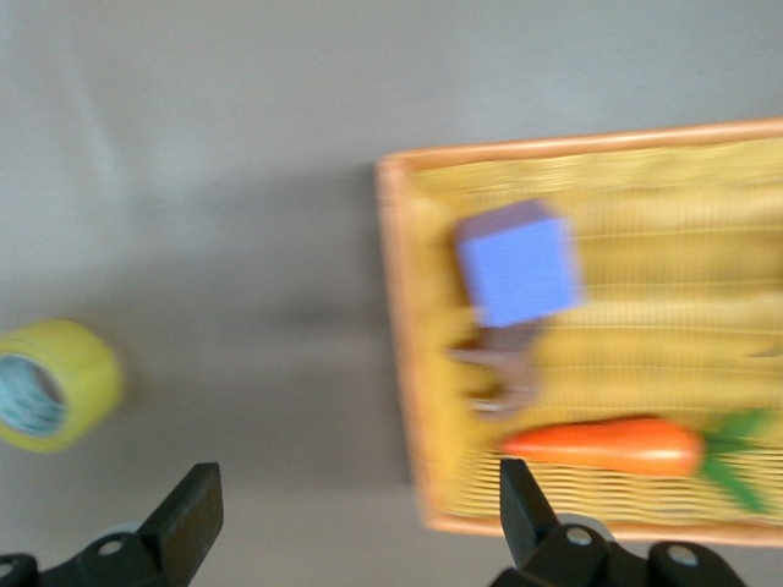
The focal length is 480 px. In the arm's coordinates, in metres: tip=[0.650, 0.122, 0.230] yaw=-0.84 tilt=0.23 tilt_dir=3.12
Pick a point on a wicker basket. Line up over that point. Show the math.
Wicker basket: at (673, 210)
Going straight down, the gripper lands at: (413, 318)
Error right in the picture ≈ 0.178 m
Error up in the picture ≈ 0.066 m
Picture right, in the arm's axes = (cos(yaw), sin(yaw)) = (cos(-0.84), sin(-0.84)) = (0.667, -0.745)
Picture up, in the arm's axes = (-sin(yaw), cos(yaw)) = (0.745, 0.667)
Move = error right * picture right + error up * picture up = 0.178 * (0.667, -0.745) + 0.066 * (0.745, 0.667) = (0.168, -0.089) m
Goal = tip + move = (0.650, 0.122) + (0.168, -0.089) = (0.818, 0.033) m
Distance to move = sqrt(0.168^2 + (-0.089)^2) = 0.190 m
Already lined up (within 0.02 m)? 0.190 >= 0.02, so no
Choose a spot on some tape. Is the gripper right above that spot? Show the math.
Tape: at (61, 376)
Going straight down, the gripper lands at: (413, 318)
Error right in the picture ≈ -0.292 m
Error up in the picture ≈ -0.067 m
Picture right, in the arm's axes = (cos(yaw), sin(yaw)) = (cos(-0.84), sin(-0.84)) = (0.667, -0.745)
Picture up, in the arm's axes = (-sin(yaw), cos(yaw)) = (0.745, 0.667)
Move = error right * picture right + error up * picture up = -0.292 * (0.667, -0.745) + (-0.067) * (0.745, 0.667) = (-0.245, 0.173) m
Goal = tip + move = (0.650, 0.122) + (-0.245, 0.173) = (0.405, 0.295) m
Distance to move = sqrt((-0.245)^2 + 0.173^2) = 0.300 m
Lined up (within 0.02 m)? 0.300 >= 0.02, so no
